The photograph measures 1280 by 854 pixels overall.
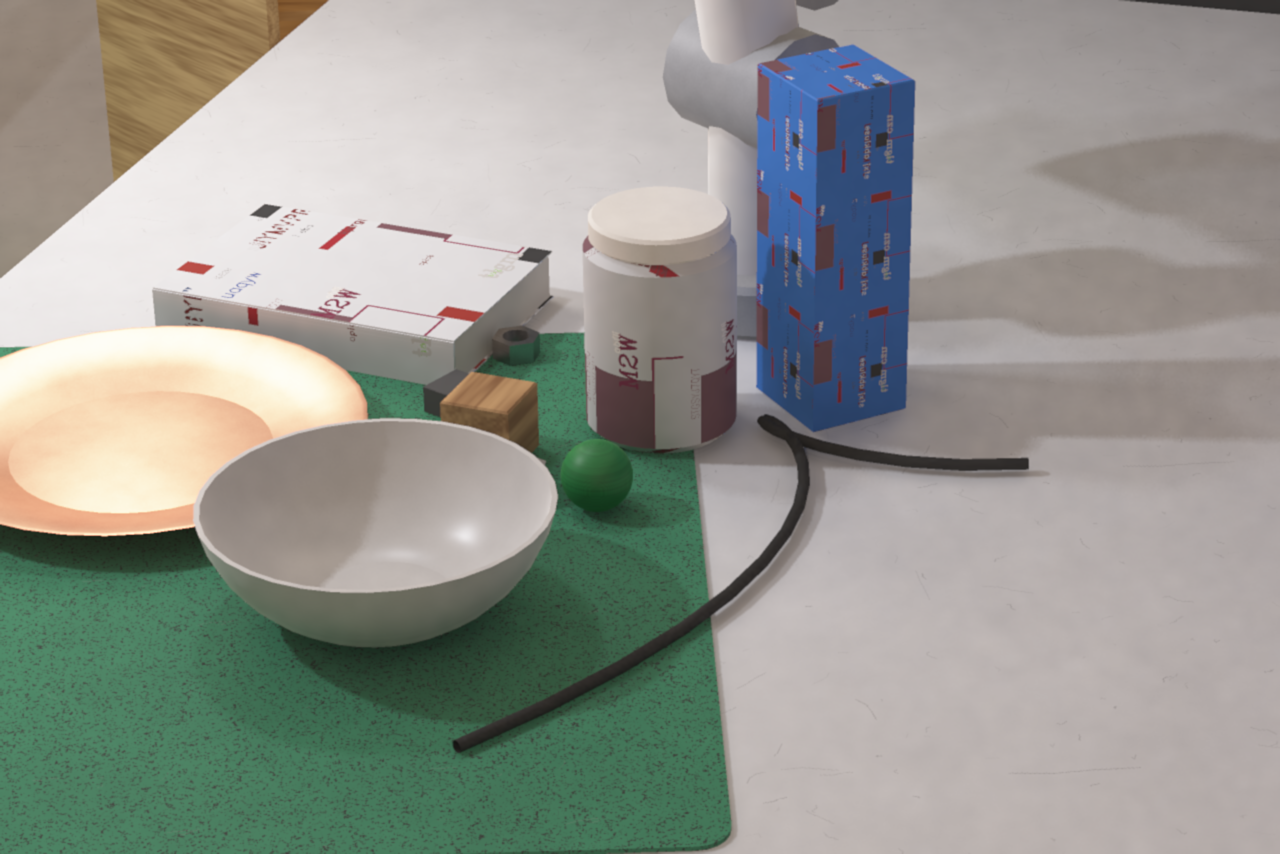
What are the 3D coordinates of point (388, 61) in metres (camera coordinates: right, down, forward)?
(-0.189, -0.275, 2.353)

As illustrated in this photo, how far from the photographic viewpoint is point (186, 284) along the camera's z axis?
191.5cm

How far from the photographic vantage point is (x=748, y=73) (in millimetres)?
1840

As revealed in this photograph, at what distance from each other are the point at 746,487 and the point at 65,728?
0.419 m

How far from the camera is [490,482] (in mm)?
1666

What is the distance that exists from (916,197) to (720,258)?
1.319 feet

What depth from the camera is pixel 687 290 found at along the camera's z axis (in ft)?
5.667

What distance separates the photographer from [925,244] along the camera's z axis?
2.039 metres

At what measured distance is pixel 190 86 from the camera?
321.2 centimetres

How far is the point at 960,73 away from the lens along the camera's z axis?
231.5 centimetres

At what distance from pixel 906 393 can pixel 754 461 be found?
4.91 inches

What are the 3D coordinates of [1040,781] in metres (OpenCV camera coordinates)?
(0.190, 0.168, 1.481)

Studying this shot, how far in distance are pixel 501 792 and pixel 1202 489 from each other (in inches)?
18.90

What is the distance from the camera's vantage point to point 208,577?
1.659 m

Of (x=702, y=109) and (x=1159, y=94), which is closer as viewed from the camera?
(x=702, y=109)

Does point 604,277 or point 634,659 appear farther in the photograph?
point 604,277

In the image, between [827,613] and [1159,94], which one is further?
[1159,94]
